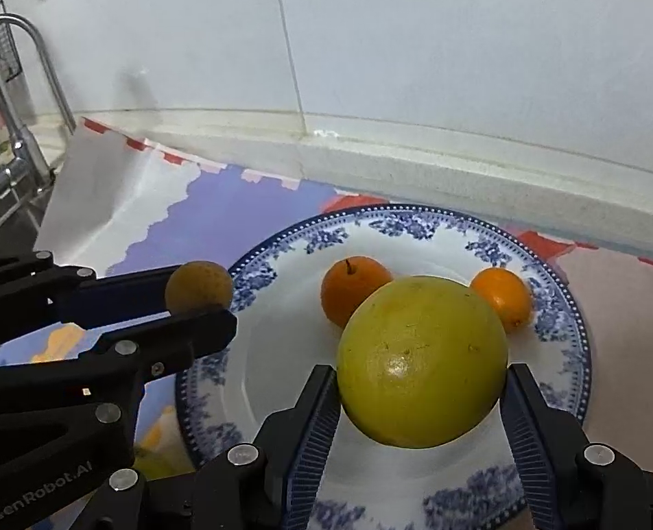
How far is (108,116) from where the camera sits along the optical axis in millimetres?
489

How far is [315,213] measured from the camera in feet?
1.03

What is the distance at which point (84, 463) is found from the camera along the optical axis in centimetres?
8.3

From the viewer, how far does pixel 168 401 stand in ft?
0.76

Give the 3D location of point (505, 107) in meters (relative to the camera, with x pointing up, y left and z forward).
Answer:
(0.096, -0.104, 0.224)

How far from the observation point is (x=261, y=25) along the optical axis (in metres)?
0.28

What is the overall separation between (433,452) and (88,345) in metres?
0.25

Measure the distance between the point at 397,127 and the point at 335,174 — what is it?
2.50 inches

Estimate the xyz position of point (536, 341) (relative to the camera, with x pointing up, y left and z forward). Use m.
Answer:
(-0.040, -0.106, 0.195)

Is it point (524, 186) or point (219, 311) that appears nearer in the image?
point (219, 311)

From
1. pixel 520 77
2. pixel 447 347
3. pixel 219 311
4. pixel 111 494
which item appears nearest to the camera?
pixel 111 494

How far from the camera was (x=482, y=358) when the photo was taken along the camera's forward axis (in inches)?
4.02

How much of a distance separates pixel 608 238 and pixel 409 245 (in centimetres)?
13.0

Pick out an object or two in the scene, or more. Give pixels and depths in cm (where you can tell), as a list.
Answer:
- large yellow-green fruit (423, 360): 10.1 cm
- tap (29, 151)

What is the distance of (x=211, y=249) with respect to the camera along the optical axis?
0.32 metres

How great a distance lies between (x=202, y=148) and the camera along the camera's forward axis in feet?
1.28

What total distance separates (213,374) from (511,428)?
0.17 meters

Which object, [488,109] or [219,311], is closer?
[219,311]
